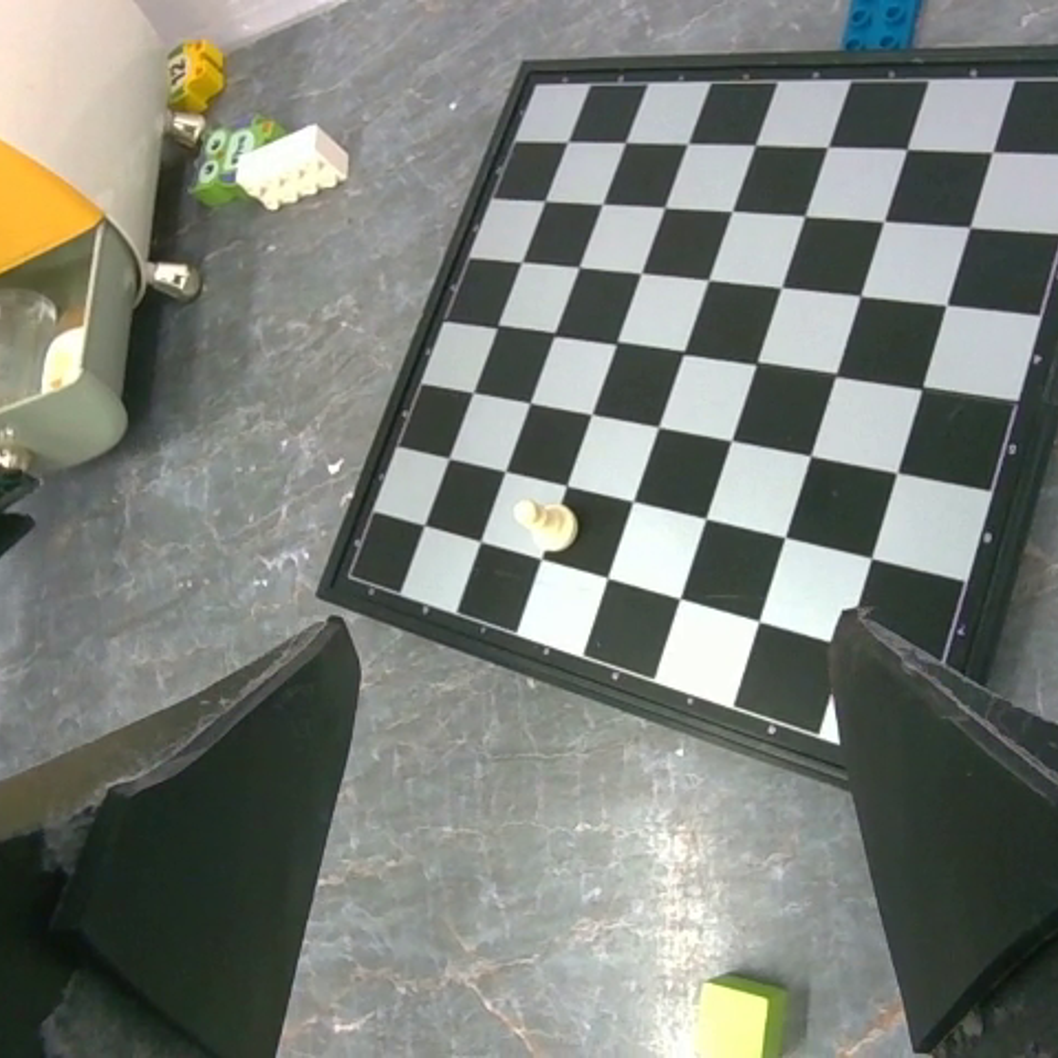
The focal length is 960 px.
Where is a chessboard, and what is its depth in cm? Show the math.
Pixel: (746, 347)
Opposite edges: (625, 709), (849, 56)
Apparent size = sqrt((849 - 625)**2 + (709 - 56)**2) = 690 px
Real size ~ 31.2 cm
Depth = focal length * real size / apparent size = 960 * 31.2 / 690 = 43.4 cm
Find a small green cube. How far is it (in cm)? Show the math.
Pixel: (739, 1003)
Opposite edges: (699, 1016), (785, 1016)
Apparent size = 785 - 699 = 86 px
Real size ~ 3.1 cm
Depth = focal length * real size / apparent size = 960 * 3.1 / 86 = 34.6 cm
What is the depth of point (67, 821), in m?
0.07
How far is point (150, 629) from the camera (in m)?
0.57
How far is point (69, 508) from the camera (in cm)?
63.3
